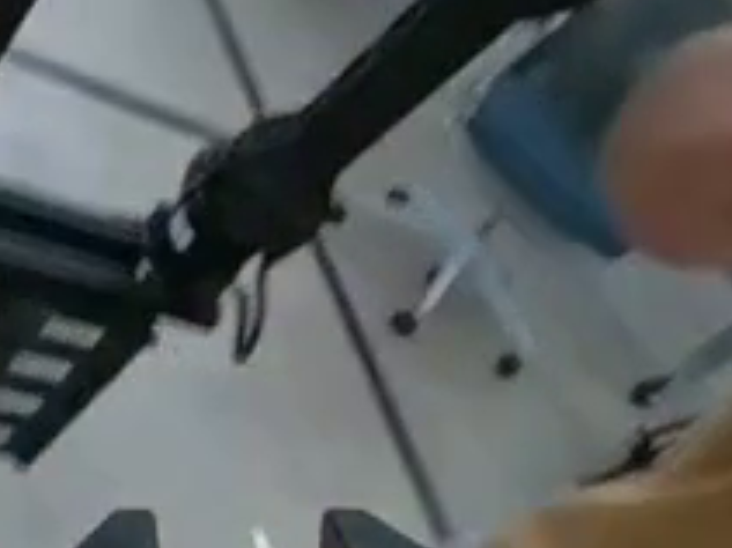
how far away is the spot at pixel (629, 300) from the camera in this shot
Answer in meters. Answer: 4.45
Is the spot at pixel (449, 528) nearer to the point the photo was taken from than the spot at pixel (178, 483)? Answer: No
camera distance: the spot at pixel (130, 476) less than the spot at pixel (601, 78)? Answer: Yes
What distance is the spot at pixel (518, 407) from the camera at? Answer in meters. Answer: 3.47
